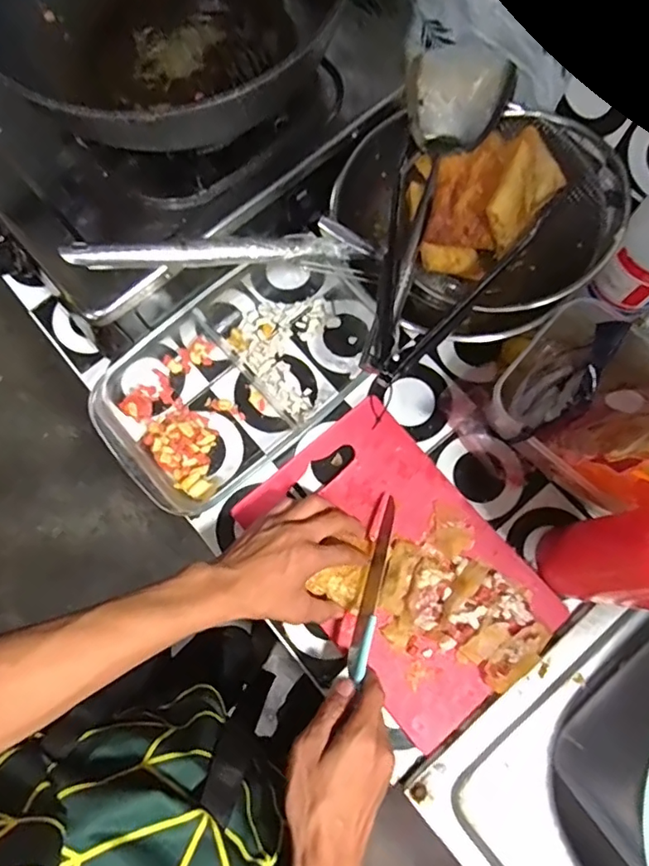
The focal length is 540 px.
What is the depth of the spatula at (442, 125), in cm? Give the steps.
Opposite edges: (515, 64), (392, 313)
Actual size ≈ 24.8 cm
Apparent size = √((515 − 392)² + (313 − 64)²) = 278 px
Distance from the camera = focal length × actual size ÷ apparent size = 540 × 24.8 ÷ 278 = 48.2 cm
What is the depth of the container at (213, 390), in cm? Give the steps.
Opposite edges: (125, 472), (359, 285)
Actual size ≈ 30.2 cm
Apparent size = √((359 − 125)² + (472 − 285)²) = 300 px
Distance from the camera = focal length × actual size ÷ apparent size = 540 × 30.2 ÷ 300 = 54.4 cm
